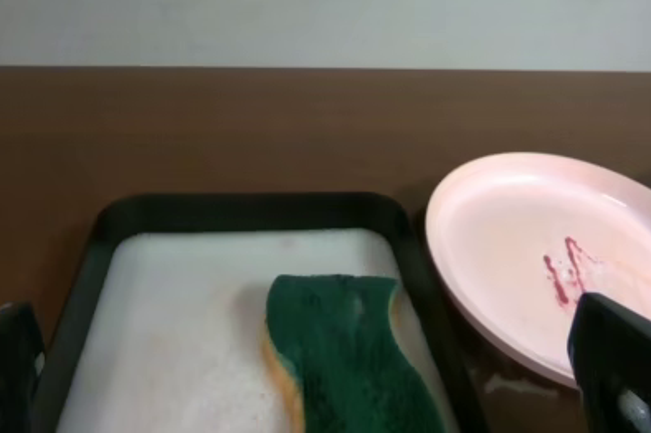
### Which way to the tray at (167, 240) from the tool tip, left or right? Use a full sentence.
Relative to the gripper, the tray is on the left.

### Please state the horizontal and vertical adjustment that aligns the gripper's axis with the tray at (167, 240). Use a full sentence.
The sideways and vertical offset from the gripper's axis to the tray at (167, 240) is 9.1 cm to the left and 14.1 cm down.

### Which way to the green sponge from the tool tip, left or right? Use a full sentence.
Relative to the gripper, the green sponge is on the right.

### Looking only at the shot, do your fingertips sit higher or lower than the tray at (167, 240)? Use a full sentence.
The fingertips are lower in the shot.

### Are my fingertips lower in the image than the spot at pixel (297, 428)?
No.

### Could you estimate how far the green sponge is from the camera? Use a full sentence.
The range from the camera to the green sponge is 23.9 cm.

